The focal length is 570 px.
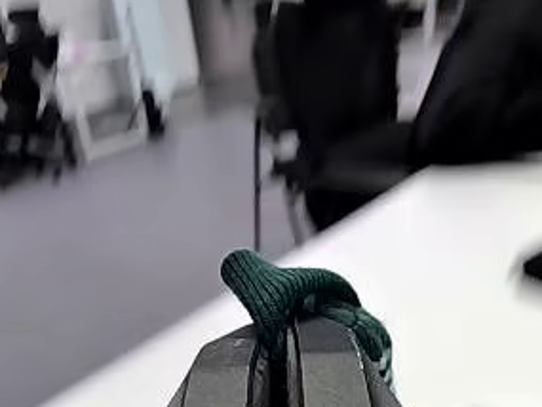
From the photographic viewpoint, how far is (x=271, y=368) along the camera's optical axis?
8.6 centimetres

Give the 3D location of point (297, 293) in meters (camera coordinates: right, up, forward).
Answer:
(0.004, -0.015, 0.093)

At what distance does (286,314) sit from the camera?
92mm

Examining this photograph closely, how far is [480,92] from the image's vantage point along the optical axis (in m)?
0.951

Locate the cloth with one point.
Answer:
(297,297)

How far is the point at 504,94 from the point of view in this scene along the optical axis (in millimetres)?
953

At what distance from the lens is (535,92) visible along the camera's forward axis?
3.178ft

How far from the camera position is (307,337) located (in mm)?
83

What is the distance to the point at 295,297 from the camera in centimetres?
9.3

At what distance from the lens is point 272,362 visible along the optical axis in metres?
0.087
